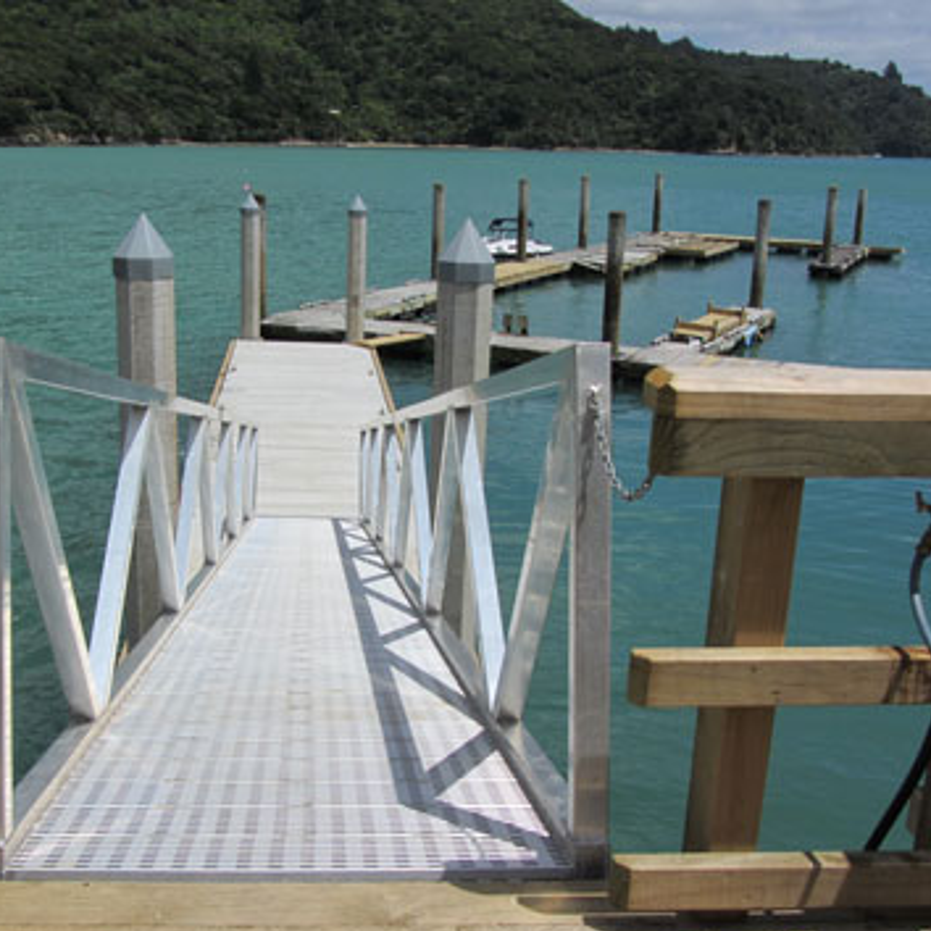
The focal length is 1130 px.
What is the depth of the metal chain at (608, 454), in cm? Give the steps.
Opposite edges: (587, 392), (647, 493)
Real span ≈ 23.5 cm
Span in pixels = √((647 − 587)² + (493 − 392)²) = 117 px
Distance from the camera = focal length × real span ÷ span in pixels = 1130 × 23.5 ÷ 117 = 227.0 cm
